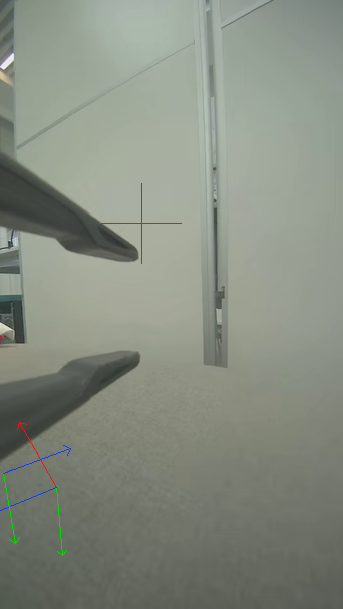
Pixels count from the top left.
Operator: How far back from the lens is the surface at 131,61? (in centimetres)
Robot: 76 centimeters
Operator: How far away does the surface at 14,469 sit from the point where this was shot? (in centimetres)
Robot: 14 centimeters
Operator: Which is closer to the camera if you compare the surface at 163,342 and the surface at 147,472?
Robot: the surface at 147,472
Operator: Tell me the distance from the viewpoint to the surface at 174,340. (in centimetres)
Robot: 78 centimeters
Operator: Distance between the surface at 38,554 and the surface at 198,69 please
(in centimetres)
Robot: 98 centimeters
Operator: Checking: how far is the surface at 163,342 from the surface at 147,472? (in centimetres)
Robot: 67 centimeters
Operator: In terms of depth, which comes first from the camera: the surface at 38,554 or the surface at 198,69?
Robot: the surface at 38,554
